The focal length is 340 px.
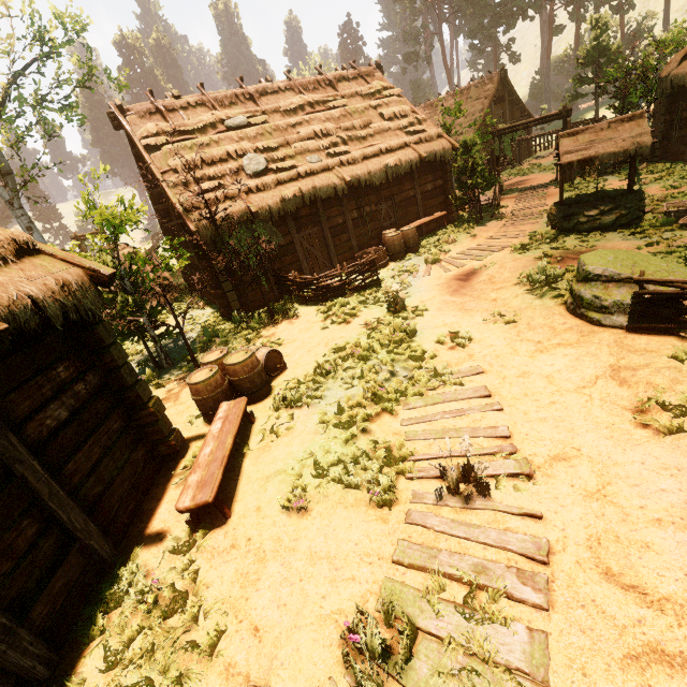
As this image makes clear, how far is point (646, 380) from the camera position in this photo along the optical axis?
4961 millimetres

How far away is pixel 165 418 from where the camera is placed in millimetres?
6105

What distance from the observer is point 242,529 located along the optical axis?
177 inches

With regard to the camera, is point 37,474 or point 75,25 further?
point 75,25

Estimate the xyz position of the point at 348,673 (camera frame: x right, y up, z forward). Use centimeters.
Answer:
(4, -288, 299)

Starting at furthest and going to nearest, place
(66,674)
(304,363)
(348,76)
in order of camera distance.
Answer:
(348,76), (304,363), (66,674)

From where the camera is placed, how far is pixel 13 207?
16.0 meters

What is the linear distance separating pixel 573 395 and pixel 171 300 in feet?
53.5

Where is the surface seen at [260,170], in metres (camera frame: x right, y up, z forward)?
(-3.02, 6.28, 12.45)

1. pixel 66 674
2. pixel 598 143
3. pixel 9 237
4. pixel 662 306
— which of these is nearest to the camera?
pixel 66 674

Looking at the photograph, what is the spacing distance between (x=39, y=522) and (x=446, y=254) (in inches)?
513

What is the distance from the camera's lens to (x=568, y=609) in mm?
3029

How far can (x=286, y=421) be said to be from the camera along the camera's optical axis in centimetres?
623

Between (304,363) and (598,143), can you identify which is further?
(598,143)

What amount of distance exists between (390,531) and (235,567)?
1881 millimetres

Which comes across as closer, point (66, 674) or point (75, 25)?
point (66, 674)

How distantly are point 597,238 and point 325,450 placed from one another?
10.4 metres

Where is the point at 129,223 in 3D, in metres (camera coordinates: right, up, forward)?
(-5.43, 3.04, 8.71)

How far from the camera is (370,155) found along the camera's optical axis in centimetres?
1425

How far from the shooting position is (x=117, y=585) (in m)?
4.22

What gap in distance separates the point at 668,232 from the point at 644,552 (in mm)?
9799

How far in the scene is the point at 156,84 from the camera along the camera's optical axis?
2739 inches

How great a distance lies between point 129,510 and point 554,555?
18.5 feet
